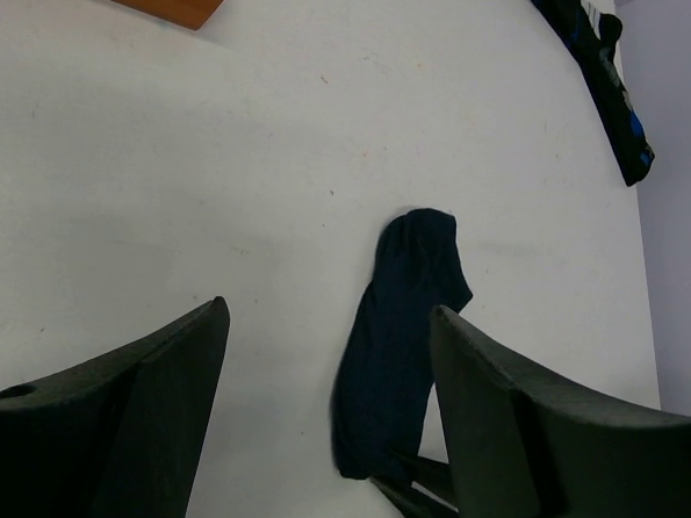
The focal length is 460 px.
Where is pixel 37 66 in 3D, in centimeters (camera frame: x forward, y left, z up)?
(19.1, 13.1, 8.2)

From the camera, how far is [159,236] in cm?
21.7

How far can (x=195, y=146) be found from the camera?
234 millimetres

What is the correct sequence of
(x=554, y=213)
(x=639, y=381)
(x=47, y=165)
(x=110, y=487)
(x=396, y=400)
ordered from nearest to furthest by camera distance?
(x=110, y=487), (x=47, y=165), (x=396, y=400), (x=554, y=213), (x=639, y=381)

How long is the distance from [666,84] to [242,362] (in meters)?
0.79

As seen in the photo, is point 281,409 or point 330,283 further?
point 330,283

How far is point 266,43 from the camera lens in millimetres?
270

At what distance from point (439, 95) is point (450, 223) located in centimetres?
12.1

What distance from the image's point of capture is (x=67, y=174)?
19.4 cm

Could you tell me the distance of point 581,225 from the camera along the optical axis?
538mm

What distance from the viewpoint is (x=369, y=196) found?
31.2 cm

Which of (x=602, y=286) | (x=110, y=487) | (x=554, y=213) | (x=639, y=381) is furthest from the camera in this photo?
(x=639, y=381)

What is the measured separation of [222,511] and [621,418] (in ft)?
0.70

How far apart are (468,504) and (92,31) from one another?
0.24 m

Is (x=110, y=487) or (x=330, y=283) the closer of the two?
(x=110, y=487)

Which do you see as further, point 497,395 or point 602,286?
point 602,286

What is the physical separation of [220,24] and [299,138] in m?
0.07

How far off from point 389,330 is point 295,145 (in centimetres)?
13.3

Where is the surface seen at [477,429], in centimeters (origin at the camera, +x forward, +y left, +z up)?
(9.5, -2.8, -3.6)

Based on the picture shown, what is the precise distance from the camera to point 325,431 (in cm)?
26.7

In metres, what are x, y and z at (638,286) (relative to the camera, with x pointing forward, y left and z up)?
(0.645, -0.419, -0.039)

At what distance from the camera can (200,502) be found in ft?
0.71

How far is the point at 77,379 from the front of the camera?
0.08 m
